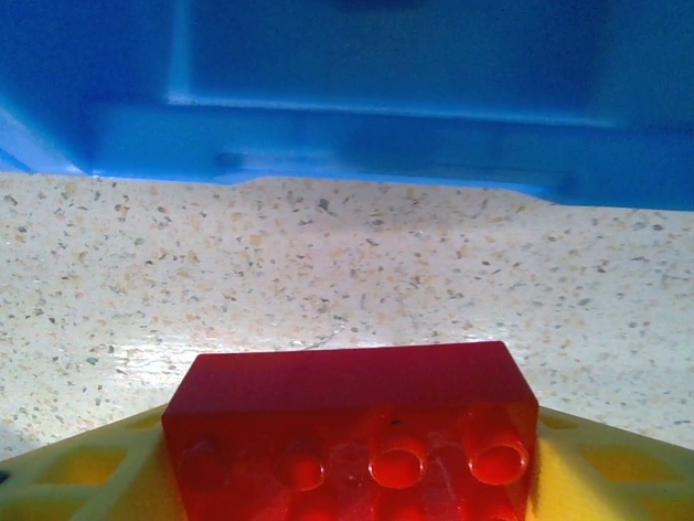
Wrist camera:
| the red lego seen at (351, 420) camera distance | 0.07 m |
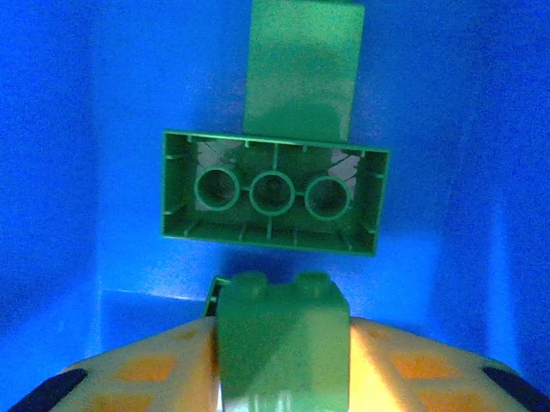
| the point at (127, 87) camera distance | 0.11 m |
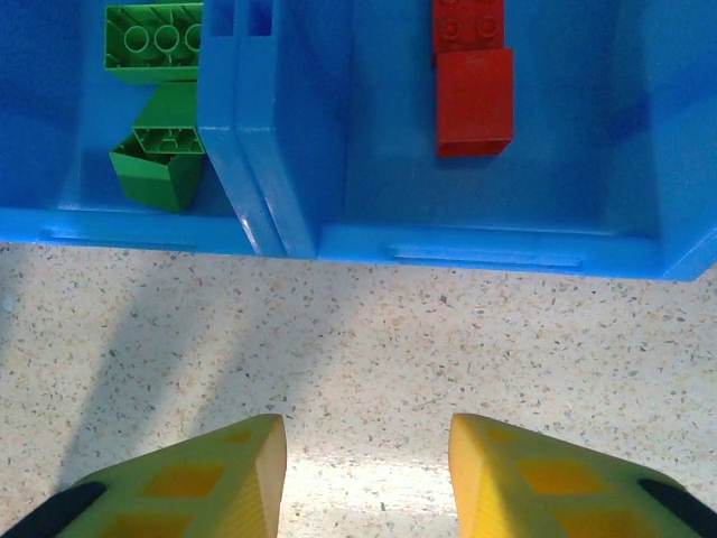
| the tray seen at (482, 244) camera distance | 0.17 m |
